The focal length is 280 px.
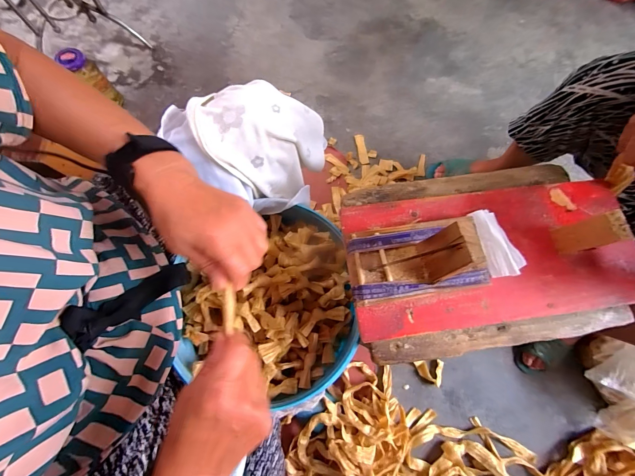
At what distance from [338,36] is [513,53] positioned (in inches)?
25.24

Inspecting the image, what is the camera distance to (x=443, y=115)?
3.078ft

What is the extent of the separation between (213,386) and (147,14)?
1.403 metres

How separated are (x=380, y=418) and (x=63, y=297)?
0.649 meters

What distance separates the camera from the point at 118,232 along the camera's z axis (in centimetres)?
34.6

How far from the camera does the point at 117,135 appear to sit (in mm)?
264

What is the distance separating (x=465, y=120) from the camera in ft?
3.064

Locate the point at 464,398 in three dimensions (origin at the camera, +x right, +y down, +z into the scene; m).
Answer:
(0.375, 0.408, 0.710)

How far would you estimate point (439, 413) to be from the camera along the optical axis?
2.280ft

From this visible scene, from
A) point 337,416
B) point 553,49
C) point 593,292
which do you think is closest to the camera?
point 593,292

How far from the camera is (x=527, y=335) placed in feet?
1.126

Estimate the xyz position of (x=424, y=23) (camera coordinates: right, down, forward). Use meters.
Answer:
(0.409, -0.824, 1.071)

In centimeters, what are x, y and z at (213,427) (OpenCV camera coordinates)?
(-8.1, 14.8, 21.7)

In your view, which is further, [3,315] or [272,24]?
[272,24]

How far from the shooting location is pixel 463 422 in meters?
0.690

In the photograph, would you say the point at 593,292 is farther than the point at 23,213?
Yes

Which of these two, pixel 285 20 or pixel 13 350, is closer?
pixel 13 350

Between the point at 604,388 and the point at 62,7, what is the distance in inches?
82.26

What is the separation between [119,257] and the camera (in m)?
0.326

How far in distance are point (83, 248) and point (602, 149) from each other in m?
0.876

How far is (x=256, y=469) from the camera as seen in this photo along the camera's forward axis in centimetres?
43.7

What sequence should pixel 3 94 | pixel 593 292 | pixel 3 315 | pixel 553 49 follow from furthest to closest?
pixel 553 49
pixel 593 292
pixel 3 94
pixel 3 315

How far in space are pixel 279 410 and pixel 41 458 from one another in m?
0.236
